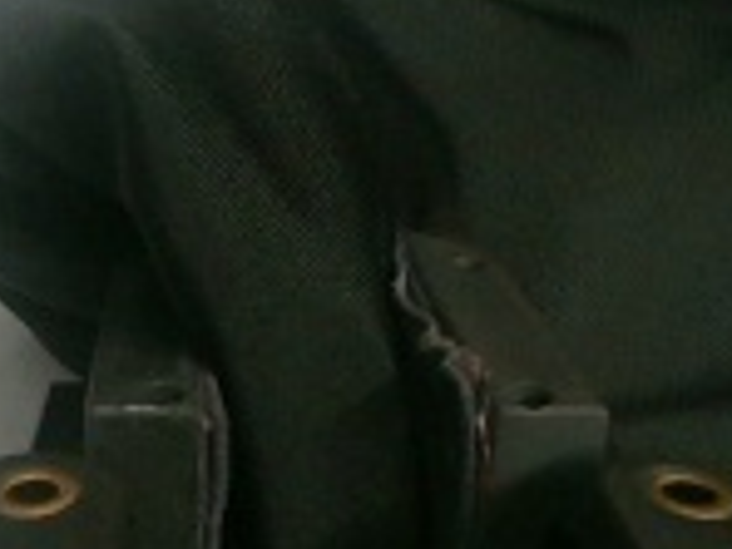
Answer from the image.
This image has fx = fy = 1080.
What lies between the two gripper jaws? A fold of dark fabric
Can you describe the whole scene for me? The view is dim and blurry, and most of it is filled with dark, folded fabric. Two dark gripper jaws with worn edges reach in from the bottom, and a brass-coloured ring shows in each lower corner. A small pale grey patch is visible at the left edge.
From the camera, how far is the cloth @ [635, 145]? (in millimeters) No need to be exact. 170 millimetres
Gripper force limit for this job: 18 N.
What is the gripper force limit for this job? The gripper force limit is 18 N.
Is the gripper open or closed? Open, at least partly
